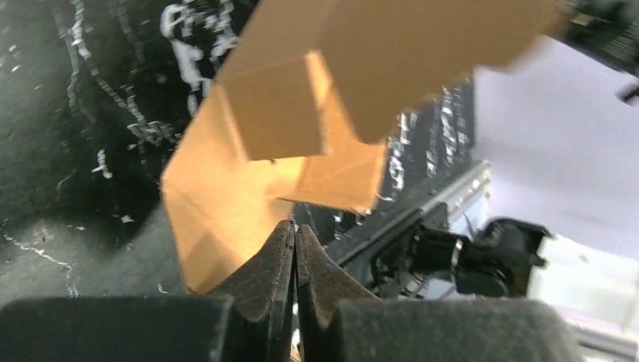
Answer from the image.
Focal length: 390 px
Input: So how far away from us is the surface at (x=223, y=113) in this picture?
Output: 6.7 inches.
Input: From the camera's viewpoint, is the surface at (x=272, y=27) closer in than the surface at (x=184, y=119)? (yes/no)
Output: Yes.
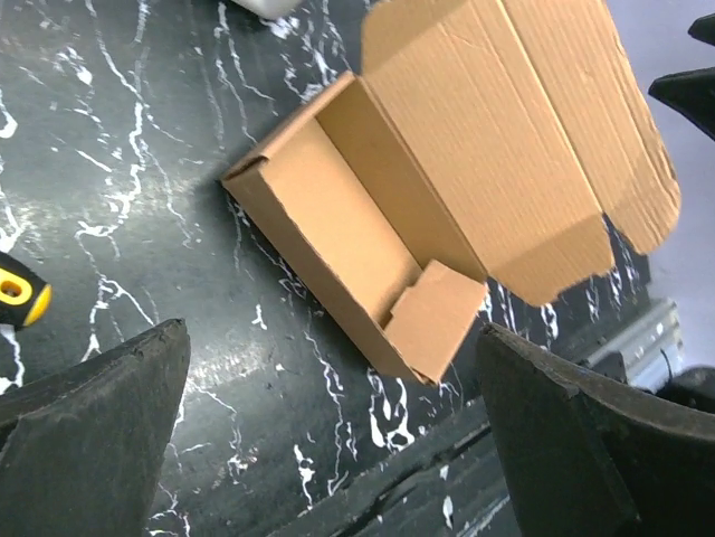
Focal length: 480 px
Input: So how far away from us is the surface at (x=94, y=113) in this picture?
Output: 9.7 inches.
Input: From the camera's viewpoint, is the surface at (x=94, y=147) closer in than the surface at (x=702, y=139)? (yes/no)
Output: Yes.
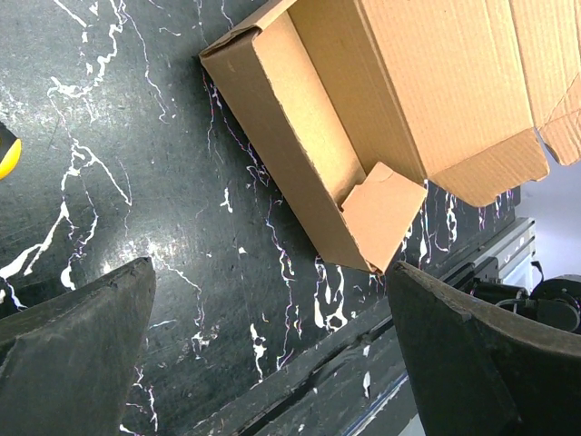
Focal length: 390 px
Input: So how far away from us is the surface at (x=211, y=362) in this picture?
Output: 9.7 inches.
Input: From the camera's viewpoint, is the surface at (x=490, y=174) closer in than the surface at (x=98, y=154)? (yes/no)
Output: No.
